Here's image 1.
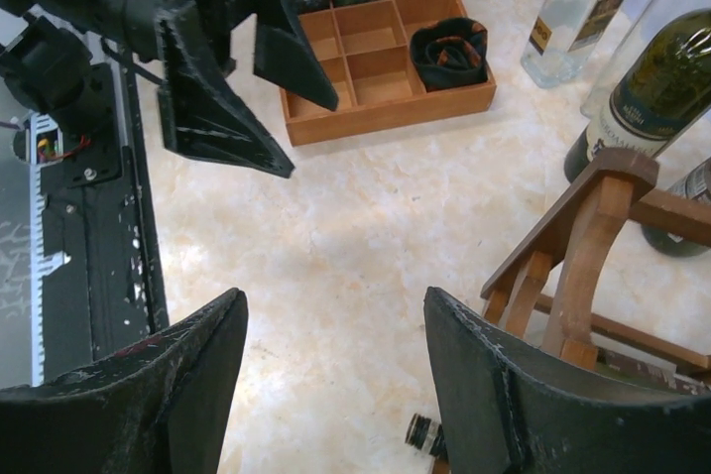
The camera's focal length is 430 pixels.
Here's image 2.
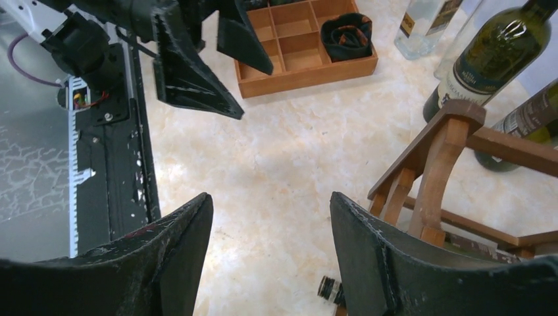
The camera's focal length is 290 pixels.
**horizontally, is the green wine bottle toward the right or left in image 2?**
right

